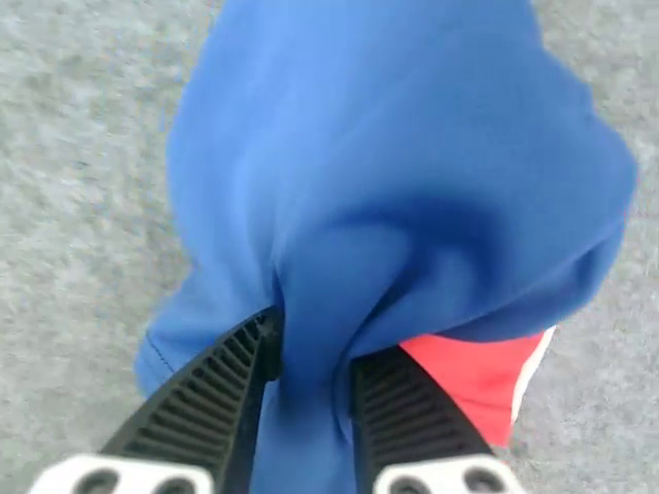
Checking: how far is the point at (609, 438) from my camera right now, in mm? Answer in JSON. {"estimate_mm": 331}
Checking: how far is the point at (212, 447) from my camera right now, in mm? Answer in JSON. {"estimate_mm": 83}
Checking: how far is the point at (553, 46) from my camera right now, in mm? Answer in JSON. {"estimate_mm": 284}
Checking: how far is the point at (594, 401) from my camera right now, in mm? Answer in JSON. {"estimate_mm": 325}
